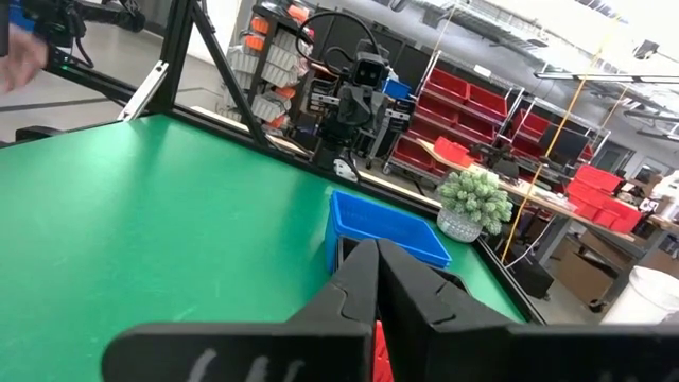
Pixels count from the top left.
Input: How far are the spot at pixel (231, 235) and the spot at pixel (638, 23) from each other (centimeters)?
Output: 474.2 cm
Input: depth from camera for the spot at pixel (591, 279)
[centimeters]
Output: 313.7 cm
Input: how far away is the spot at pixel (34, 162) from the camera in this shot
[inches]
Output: 15.0 in
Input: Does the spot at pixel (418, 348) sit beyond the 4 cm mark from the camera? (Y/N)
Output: Y
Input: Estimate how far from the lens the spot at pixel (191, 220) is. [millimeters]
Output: 405 mm
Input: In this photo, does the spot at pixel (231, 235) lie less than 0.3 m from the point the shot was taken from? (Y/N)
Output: N
